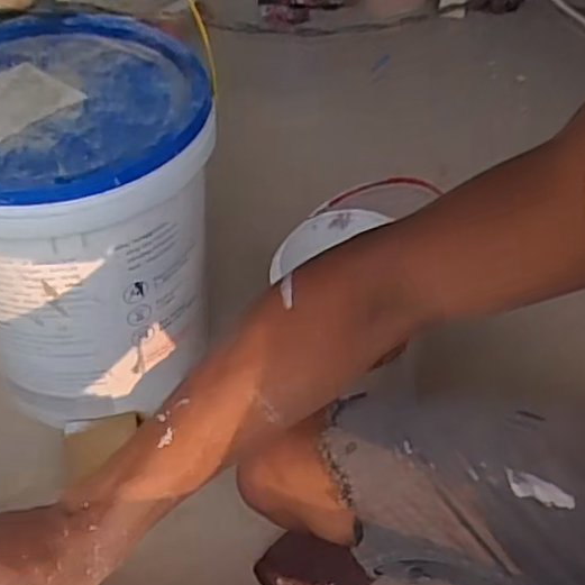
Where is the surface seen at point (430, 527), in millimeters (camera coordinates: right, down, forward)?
(103, 176, 545)

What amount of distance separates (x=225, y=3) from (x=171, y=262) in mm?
1161

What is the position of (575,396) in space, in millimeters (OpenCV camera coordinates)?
(233, 87, 612)

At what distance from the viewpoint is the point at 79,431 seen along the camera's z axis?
0.823 meters

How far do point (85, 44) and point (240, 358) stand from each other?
49.0 cm

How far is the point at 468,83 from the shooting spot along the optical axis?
1.458 meters

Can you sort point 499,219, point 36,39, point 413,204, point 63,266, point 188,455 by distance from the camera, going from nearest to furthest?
point 499,219
point 188,455
point 63,266
point 36,39
point 413,204

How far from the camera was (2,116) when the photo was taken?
0.684 meters

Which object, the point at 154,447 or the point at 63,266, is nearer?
the point at 154,447

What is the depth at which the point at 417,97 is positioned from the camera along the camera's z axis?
1410 millimetres

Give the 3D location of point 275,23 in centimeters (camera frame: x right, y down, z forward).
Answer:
(-3.9, -58.1, 162.9)

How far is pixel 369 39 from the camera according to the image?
1374mm

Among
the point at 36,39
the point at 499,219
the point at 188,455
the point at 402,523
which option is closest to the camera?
the point at 499,219

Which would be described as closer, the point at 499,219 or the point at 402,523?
the point at 499,219

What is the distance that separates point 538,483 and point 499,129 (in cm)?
106.1

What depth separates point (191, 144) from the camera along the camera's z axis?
25.71 inches

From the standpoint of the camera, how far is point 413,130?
1.404 meters

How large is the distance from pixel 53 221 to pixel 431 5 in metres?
1.265

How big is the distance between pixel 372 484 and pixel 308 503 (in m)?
0.060

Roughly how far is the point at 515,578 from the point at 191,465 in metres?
0.257

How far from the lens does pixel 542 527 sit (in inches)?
20.07

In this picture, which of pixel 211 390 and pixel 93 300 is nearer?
pixel 211 390

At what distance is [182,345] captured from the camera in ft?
2.670
